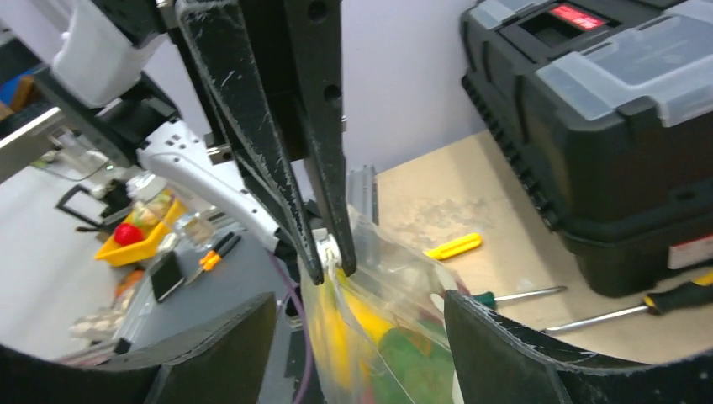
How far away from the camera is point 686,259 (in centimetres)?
32.7

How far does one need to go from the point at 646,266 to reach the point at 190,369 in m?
0.387

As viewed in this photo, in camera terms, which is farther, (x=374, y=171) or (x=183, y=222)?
(x=183, y=222)

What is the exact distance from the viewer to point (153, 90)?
1.430 feet

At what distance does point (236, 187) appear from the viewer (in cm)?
43.8

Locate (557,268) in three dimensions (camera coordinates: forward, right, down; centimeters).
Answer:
(41.2, 22.2, 7.0)

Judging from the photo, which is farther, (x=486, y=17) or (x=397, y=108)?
(x=397, y=108)

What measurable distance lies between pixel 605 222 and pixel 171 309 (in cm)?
74.0

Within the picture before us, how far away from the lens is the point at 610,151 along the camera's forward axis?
0.821ft

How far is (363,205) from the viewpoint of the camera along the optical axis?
659mm

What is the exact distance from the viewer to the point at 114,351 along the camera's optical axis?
0.665 m

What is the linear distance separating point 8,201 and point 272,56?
2.931 m

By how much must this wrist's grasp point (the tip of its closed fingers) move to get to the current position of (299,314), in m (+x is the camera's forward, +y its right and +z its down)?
(0.383, -0.089, 0.120)

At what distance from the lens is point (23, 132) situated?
3.173 ft

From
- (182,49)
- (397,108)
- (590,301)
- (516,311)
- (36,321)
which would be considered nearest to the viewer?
(182,49)

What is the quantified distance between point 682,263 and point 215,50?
0.414 m

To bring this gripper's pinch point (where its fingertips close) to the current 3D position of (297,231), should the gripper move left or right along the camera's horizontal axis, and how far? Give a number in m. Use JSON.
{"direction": "left", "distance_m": 0.027}

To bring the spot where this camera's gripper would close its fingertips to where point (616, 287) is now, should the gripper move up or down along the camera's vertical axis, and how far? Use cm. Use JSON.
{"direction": "down", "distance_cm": 4.1}

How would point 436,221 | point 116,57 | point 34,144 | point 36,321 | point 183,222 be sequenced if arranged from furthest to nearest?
point 36,321 > point 34,144 > point 183,222 > point 436,221 > point 116,57

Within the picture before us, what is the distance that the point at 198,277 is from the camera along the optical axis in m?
0.750

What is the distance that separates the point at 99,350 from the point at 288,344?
43.9cm

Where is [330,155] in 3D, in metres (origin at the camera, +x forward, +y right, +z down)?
(0.159, -0.014, -0.022)

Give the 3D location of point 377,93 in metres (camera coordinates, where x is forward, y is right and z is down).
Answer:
(0.657, 0.026, -0.203)

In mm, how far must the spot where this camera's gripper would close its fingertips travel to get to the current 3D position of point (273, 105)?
87

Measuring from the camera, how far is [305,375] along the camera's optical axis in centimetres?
42.6

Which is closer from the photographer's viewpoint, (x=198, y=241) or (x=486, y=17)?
(x=486, y=17)

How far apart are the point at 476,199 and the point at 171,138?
0.424m
